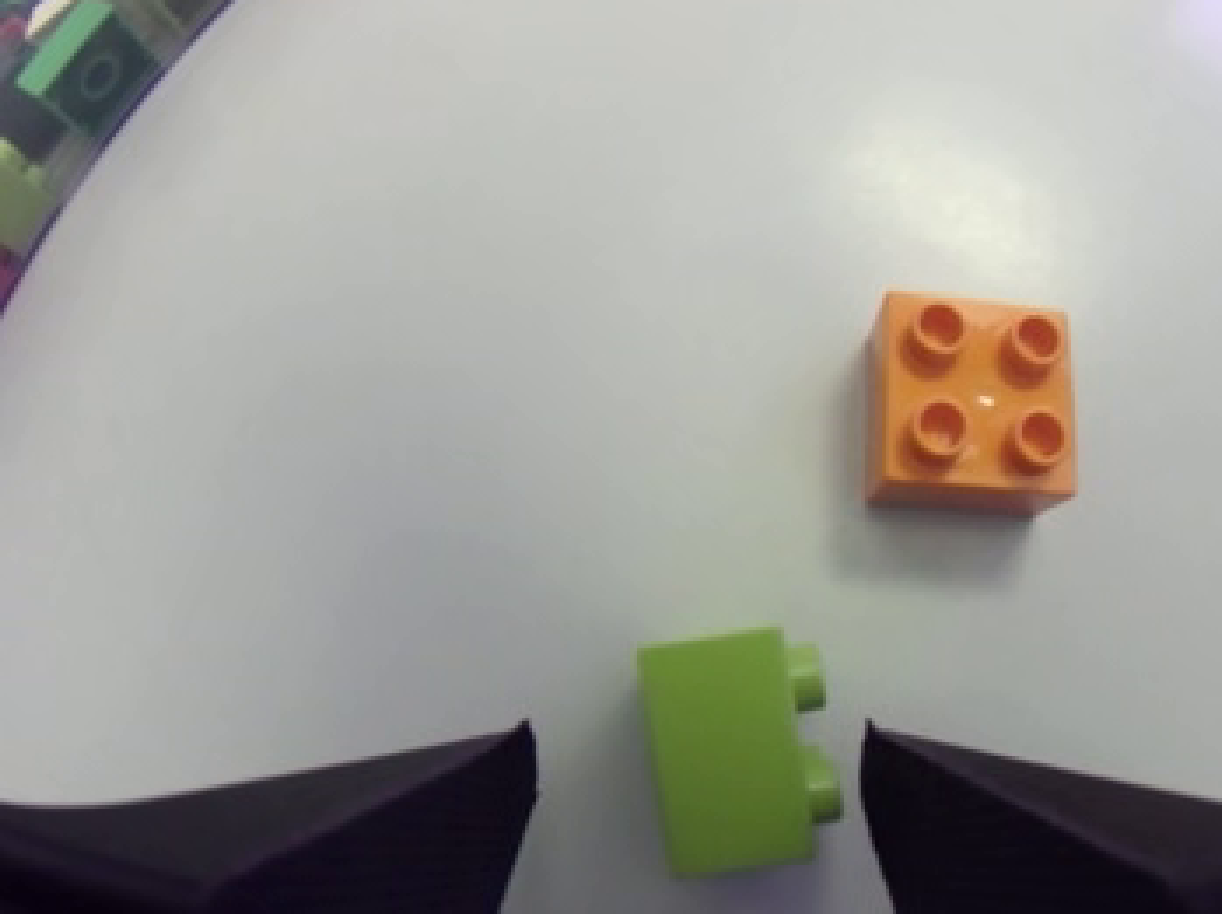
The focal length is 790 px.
If a tool must reach the green brick at pixel (x=747, y=786) from the side facing the orange brick at pixel (x=975, y=411), is that left or right, from the camera's view?
right
Numbering them 1 and 2 from the right in this photo, which gets number 1, the green brick at pixel (x=747, y=786) or the orange brick at pixel (x=975, y=411)?
the orange brick
